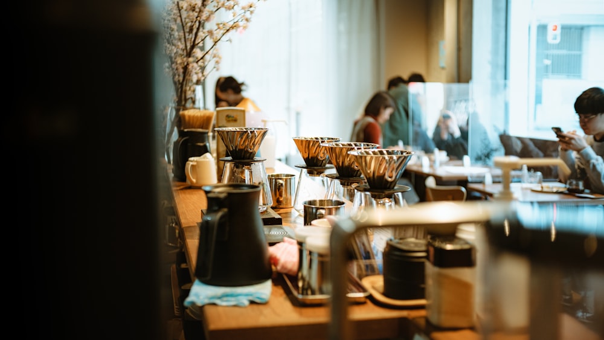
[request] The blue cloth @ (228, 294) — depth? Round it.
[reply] around 57 inches
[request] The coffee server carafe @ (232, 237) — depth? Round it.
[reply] around 58 inches
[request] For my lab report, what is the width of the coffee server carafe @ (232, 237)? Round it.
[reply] around 5 inches
